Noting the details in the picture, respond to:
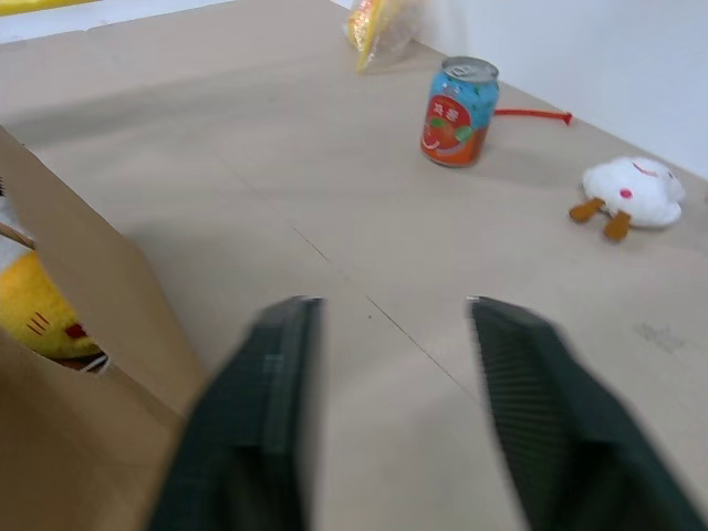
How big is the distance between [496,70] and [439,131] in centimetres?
7.2

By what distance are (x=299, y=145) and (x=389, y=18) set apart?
27.3cm

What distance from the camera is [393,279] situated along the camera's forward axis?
13.01 inches

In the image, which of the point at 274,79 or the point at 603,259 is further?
the point at 274,79

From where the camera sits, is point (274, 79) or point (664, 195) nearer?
point (664, 195)

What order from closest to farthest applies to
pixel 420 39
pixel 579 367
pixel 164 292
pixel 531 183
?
pixel 579 367, pixel 164 292, pixel 531 183, pixel 420 39

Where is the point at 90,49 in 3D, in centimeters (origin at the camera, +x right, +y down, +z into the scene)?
(-35.4, -29.8, 59.3)

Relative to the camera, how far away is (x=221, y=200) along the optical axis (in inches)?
15.17

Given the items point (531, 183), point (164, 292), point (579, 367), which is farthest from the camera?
point (531, 183)

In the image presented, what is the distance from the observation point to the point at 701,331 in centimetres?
31.0

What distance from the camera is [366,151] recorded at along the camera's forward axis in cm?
44.9

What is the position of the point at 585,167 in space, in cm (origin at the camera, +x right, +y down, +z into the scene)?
(24.5, -10.1, 44.7)

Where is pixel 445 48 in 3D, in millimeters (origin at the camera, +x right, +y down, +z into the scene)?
(137, -306, 609)

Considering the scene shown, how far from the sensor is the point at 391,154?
1.465ft

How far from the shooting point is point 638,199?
0.366m

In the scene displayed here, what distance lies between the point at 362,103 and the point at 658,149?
331 millimetres

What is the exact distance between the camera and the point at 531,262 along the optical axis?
1.153ft

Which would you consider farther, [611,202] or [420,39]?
[420,39]

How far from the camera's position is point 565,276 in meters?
0.343

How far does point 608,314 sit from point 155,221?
1.184 ft

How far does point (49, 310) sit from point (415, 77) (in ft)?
1.634

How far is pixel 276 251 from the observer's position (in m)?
0.346

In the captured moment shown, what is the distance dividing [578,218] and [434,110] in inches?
6.44
